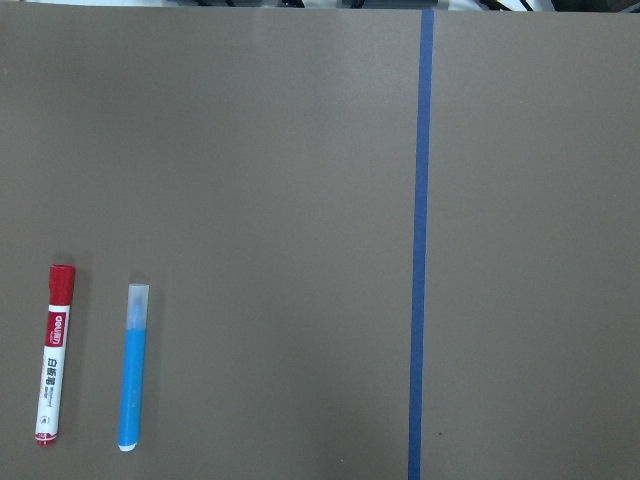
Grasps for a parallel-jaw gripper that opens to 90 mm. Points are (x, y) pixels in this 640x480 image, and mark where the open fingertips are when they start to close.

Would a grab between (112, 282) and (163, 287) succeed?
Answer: No

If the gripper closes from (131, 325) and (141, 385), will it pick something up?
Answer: No

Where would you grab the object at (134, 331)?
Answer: [[113, 363], [157, 366]]

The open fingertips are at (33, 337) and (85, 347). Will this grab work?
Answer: Yes

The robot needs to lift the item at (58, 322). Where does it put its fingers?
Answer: [[37, 351], [80, 355]]

